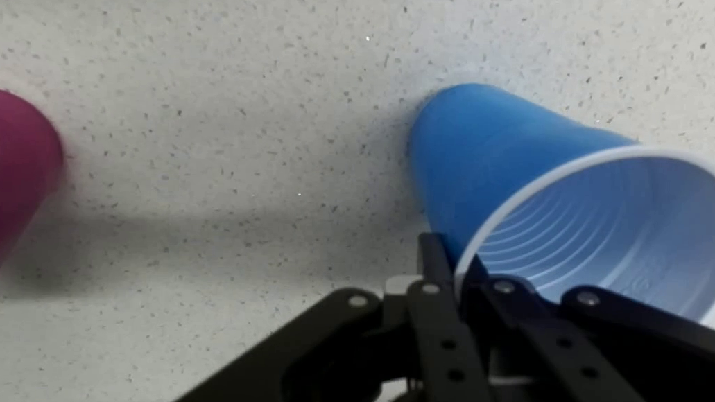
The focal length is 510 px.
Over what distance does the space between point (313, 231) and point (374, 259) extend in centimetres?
4.0

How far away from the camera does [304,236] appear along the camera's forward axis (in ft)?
0.92

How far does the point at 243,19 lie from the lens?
22.1cm

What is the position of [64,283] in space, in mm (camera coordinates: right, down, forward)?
(-168, 47, 287)

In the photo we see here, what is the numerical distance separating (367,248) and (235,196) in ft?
0.26

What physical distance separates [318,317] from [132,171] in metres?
0.18

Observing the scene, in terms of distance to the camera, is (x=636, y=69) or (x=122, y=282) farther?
(x=122, y=282)

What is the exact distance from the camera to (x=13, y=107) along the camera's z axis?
223 millimetres

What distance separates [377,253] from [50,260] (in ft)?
0.60

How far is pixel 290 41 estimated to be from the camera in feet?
0.75

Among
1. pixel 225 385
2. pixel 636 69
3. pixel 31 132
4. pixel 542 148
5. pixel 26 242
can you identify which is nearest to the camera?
pixel 225 385

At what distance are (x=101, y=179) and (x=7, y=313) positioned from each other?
0.12 meters

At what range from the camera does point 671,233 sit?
17.4 centimetres

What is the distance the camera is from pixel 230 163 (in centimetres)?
25.5

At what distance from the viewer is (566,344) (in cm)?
9.8

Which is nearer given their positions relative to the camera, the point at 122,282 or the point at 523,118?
the point at 523,118

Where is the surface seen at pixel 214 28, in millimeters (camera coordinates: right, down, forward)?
(-63, -75, 223)

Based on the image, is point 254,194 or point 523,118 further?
point 254,194

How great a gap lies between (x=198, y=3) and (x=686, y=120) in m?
0.24

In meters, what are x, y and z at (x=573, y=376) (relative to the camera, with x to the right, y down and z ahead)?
(0.037, 0.030, 0.086)

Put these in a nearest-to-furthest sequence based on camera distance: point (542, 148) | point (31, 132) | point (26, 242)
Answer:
point (542, 148)
point (31, 132)
point (26, 242)

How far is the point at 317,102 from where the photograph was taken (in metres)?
0.24

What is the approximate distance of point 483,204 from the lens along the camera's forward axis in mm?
145
